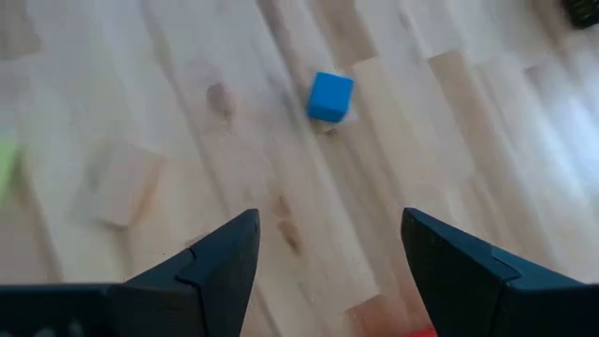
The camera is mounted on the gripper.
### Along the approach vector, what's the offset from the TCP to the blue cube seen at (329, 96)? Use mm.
152 mm

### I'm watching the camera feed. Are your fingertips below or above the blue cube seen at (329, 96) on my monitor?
below

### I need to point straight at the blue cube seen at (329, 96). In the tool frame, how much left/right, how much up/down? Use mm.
8 mm to the right, 25 mm up

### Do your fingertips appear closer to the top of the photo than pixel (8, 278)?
yes

